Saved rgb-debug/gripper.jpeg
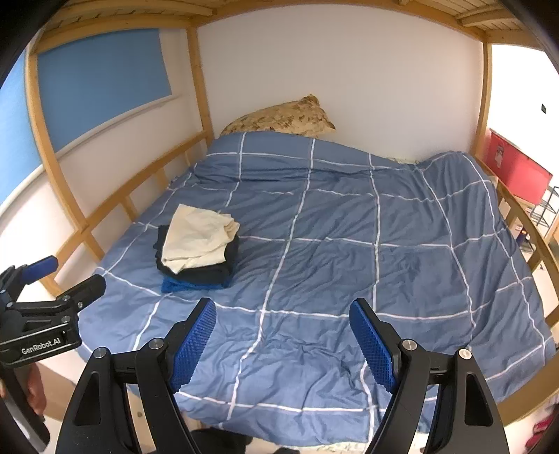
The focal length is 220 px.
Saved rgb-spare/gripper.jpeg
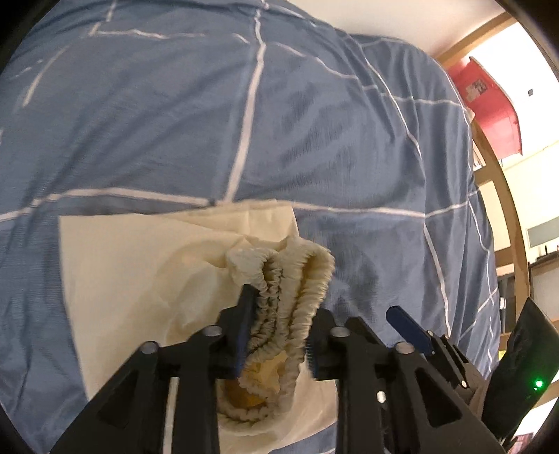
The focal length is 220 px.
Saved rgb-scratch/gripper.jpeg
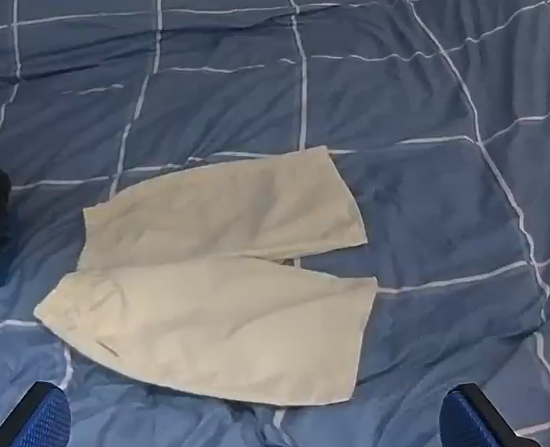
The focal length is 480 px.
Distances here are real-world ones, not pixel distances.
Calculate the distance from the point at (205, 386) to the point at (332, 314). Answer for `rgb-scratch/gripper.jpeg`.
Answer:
17.0 cm
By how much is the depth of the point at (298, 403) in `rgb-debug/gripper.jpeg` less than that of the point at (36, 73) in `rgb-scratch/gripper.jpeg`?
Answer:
60.4 cm
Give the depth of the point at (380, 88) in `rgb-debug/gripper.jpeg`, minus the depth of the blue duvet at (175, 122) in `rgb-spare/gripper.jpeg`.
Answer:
77.2 cm
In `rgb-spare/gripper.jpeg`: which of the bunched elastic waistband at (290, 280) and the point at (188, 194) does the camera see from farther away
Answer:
the point at (188, 194)
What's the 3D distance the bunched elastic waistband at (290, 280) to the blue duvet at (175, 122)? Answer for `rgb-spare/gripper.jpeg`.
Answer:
16.9 cm
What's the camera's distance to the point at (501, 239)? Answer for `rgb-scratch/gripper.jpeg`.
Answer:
62.0 cm
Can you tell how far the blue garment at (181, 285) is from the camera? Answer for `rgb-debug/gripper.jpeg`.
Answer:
61.1 cm
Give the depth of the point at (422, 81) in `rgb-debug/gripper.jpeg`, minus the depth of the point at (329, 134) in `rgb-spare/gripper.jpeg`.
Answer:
55.9 cm
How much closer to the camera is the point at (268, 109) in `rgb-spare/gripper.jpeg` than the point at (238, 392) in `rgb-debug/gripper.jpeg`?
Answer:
17.3 cm
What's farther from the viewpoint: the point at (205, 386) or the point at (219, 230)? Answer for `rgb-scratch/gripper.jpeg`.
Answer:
the point at (219, 230)
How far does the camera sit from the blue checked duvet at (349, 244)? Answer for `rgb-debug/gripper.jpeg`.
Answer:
70.2 cm
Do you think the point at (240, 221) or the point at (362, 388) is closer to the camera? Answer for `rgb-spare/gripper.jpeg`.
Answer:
the point at (362, 388)
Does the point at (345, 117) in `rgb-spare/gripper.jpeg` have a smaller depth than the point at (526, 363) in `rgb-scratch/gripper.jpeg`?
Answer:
yes
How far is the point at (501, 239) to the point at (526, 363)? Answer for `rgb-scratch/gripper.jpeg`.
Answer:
21.1 cm
